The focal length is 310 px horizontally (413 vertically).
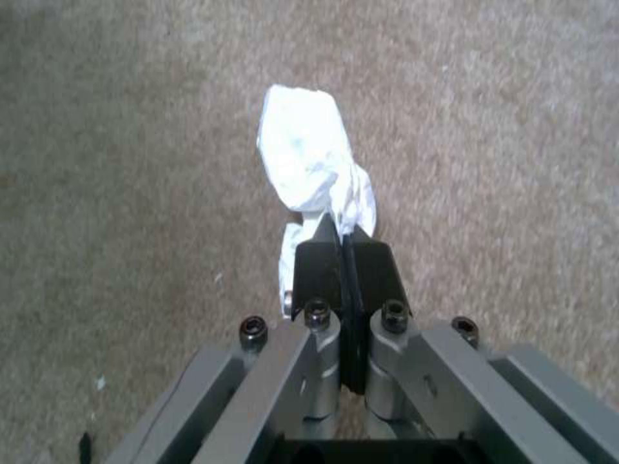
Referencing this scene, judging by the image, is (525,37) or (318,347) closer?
(318,347)

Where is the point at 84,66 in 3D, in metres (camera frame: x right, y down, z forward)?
(-0.146, -0.081, 0.203)

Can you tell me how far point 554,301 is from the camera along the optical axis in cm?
14.6

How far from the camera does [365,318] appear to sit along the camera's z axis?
9.6 cm

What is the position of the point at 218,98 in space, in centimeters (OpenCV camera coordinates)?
(-5.5, -6.2, 19.2)

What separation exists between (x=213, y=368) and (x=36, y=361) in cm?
11.5

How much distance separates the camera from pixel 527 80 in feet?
0.639

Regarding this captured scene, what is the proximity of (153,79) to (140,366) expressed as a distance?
0.441ft

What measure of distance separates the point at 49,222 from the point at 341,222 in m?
0.151

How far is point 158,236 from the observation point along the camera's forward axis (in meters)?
0.160

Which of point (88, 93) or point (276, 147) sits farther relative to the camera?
point (88, 93)

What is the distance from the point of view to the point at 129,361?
13.8 cm

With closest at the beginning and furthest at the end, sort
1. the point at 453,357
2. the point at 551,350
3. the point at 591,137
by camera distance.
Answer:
1. the point at 453,357
2. the point at 551,350
3. the point at 591,137

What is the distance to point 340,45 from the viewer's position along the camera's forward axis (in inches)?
8.18

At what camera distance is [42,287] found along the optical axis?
0.491ft

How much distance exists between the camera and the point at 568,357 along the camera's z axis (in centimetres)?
13.7

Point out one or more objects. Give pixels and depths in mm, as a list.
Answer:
- crumpled white tissue (309,155): 149 mm

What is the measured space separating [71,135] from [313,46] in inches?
6.03
